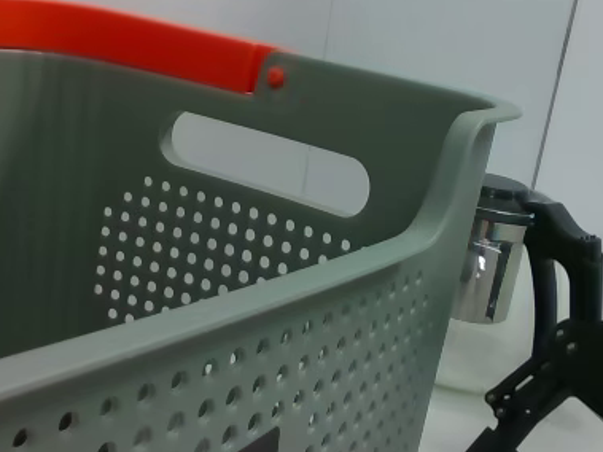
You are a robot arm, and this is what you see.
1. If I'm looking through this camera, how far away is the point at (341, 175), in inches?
28.0
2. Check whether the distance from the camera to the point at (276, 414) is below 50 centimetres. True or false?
True.
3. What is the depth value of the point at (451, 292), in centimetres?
34.6
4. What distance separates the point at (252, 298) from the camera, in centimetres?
21.9
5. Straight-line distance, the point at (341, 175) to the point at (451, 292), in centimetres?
37.0
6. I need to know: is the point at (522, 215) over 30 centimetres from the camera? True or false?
True.
